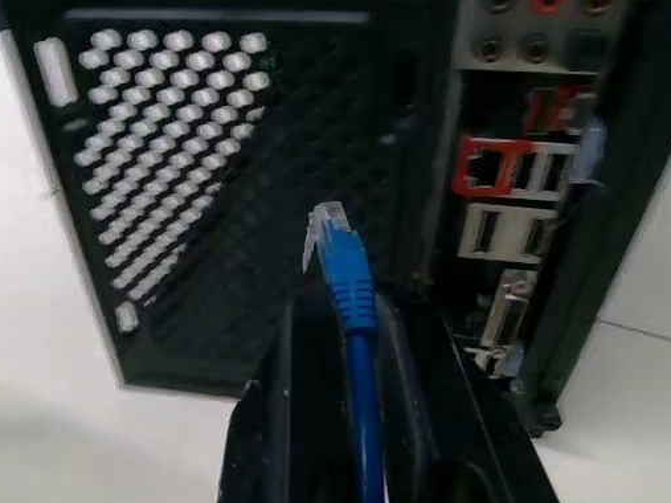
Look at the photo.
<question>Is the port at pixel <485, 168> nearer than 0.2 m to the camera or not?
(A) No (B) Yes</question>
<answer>(B)</answer>
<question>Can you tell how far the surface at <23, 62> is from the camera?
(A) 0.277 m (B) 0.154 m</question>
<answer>(B)</answer>
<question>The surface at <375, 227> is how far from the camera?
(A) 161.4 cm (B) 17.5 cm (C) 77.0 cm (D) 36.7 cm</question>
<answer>(B)</answer>
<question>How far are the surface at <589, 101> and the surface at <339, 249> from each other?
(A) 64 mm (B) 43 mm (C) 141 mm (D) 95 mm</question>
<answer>(D)</answer>
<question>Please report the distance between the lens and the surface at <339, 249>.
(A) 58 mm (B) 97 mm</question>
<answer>(B)</answer>
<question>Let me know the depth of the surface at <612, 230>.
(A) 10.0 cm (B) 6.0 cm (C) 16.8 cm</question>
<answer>(C)</answer>
